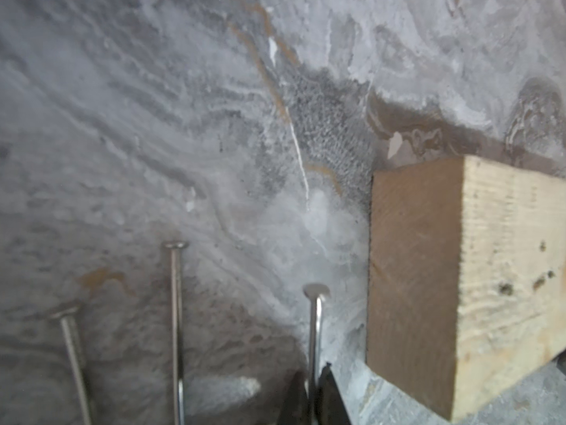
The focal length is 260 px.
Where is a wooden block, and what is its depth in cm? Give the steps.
Location: (494, 241)
Edge pixels: (485, 403), (499, 163)
Apparent size = sqrt((499 - 485)**2 + (403 - 163)**2) = 240 px
Real size ~ 7.5 cm
Distance from the camera = focal length * real size / apparent size = 260 * 7.5 / 240 = 8.1 cm
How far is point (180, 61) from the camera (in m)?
0.071
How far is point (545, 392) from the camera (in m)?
0.228
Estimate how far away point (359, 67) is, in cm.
10.3
